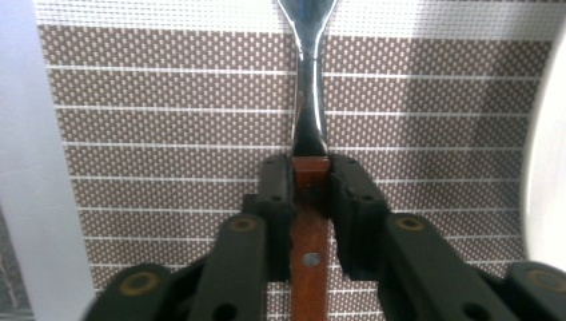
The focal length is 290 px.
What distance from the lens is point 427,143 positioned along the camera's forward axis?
10.6 cm

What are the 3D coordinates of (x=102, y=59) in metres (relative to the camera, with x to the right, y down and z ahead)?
(-0.057, -0.032, 0.091)

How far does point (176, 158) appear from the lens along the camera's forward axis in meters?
0.104

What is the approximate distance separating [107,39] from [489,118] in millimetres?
132

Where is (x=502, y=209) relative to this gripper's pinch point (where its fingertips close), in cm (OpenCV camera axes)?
(8.1, 1.1, 0.5)

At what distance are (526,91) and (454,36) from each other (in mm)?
34

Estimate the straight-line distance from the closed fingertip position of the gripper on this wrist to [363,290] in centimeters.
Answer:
5.9

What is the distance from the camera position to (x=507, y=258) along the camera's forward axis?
12.7 cm

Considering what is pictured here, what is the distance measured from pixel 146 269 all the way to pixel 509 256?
14.5 centimetres

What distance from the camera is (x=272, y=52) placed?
0.093 m

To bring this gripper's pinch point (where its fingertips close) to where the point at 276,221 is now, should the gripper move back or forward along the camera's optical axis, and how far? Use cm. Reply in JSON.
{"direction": "back", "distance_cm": 4.0}

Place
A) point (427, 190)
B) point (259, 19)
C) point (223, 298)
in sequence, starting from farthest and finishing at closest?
point (427, 190), point (259, 19), point (223, 298)

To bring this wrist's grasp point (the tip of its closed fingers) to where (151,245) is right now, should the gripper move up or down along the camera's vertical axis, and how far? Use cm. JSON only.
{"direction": "down", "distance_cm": 2.6}

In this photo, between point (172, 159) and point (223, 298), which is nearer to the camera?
point (223, 298)

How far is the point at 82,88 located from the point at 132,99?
0.016 m

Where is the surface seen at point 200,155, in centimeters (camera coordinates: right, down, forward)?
(-2.9, -0.2, 10.4)

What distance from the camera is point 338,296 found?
0.424ft

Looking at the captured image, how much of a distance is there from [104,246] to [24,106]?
0.058m

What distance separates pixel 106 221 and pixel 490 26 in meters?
0.153

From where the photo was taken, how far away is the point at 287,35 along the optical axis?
91mm

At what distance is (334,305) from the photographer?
5.17 inches

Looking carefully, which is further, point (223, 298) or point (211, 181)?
point (211, 181)

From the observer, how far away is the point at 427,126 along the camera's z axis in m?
0.104

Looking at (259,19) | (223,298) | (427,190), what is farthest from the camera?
(427,190)

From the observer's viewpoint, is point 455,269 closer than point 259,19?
Yes

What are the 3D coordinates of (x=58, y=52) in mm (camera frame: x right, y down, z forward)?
(-70, -34, 90)

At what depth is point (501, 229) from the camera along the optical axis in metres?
0.121
